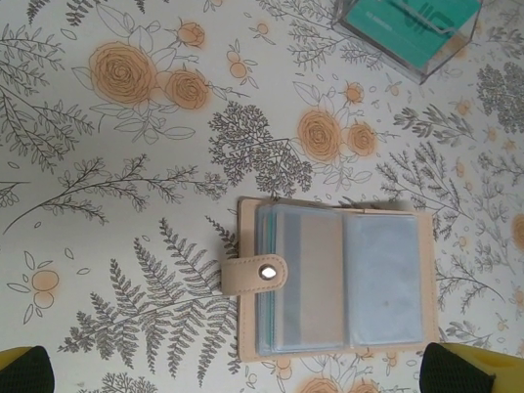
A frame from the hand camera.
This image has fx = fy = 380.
What is the up/down distance the TCP must travel in the tool frame to align with the teal credit card @ (413, 21) in cm? Count down as positive.
-8.5
What is the current distance between the fingertips and the card holder @ (352, 288) in cm?
19.5
Measured only along the gripper's pointing direction, how far away from the fingertips is the teal credit card @ (413, 21) in cm?
27.5
